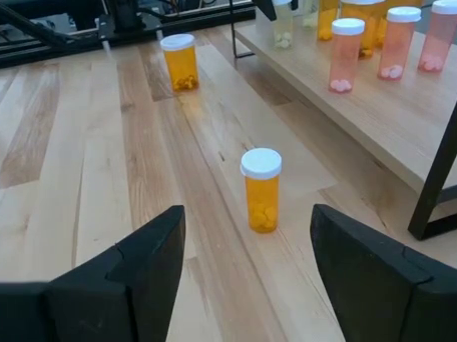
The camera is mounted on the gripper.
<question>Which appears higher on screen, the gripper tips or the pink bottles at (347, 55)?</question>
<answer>the pink bottles at (347, 55)</answer>
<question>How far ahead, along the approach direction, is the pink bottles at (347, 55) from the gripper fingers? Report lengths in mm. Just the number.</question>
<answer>212</answer>
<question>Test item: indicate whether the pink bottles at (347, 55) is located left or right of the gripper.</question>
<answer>right</answer>
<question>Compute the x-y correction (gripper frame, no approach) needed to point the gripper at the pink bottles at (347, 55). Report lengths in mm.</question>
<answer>103 to the right / 45 up</answer>
